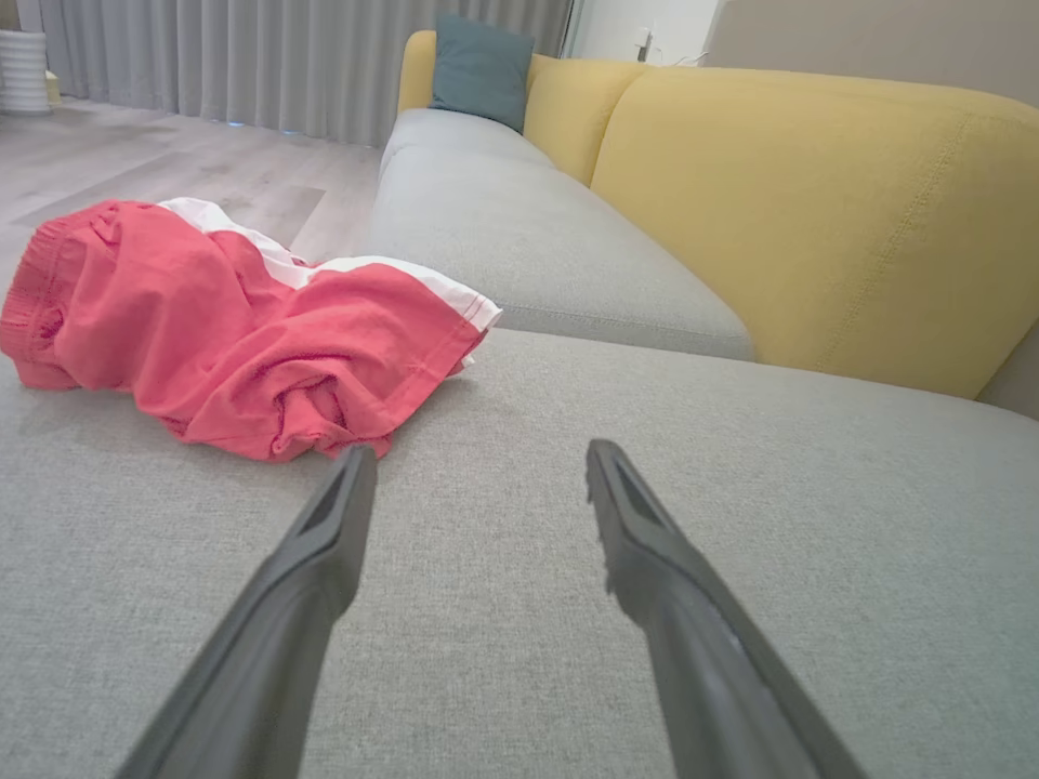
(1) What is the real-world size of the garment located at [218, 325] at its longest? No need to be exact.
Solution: about 23 centimeters
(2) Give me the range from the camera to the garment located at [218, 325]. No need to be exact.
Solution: about 30 centimeters
